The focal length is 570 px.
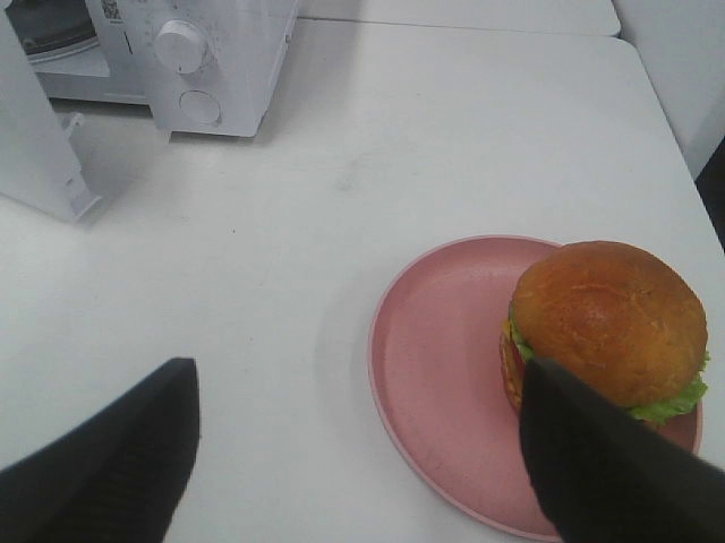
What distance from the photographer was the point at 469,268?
1.410 ft

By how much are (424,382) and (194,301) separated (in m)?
0.177

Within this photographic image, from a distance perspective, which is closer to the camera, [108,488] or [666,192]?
[108,488]

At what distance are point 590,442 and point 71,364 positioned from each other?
373mm

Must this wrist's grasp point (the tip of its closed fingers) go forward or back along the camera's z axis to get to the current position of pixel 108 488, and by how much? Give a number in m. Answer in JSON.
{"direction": "back", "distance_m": 0.043}

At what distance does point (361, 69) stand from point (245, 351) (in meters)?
0.362

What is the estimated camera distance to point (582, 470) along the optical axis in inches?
3.76

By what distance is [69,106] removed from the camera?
0.563m

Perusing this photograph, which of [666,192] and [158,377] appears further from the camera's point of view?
[666,192]

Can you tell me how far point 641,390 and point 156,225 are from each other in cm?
36.8

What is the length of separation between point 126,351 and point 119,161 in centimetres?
20.4

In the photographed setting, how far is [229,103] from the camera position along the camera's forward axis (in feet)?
1.603

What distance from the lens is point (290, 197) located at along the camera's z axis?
1.607ft

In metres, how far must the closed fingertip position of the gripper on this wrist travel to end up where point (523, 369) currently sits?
0.241

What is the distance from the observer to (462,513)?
0.326 m

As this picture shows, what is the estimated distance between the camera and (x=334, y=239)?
0.460m

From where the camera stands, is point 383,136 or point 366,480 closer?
point 366,480

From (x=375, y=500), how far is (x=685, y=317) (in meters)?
0.197

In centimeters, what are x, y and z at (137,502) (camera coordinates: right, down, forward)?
(-3.5, 3.9, 8.8)

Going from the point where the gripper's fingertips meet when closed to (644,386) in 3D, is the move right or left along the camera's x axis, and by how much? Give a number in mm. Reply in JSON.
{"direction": "right", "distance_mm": 146}

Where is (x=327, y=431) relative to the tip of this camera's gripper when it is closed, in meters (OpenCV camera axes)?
(-0.022, 0.083, 0.235)

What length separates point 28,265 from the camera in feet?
1.429

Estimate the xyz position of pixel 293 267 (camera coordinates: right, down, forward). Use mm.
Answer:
(-53, 14, 440)

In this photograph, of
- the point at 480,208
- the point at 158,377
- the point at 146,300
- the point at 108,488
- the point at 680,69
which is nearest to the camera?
the point at 108,488

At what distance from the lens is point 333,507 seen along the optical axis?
32.6 cm

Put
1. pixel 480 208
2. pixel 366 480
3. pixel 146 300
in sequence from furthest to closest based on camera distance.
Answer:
pixel 480 208 > pixel 146 300 > pixel 366 480

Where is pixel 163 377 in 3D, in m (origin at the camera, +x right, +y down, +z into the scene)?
(-0.036, 0.023, 0.103)
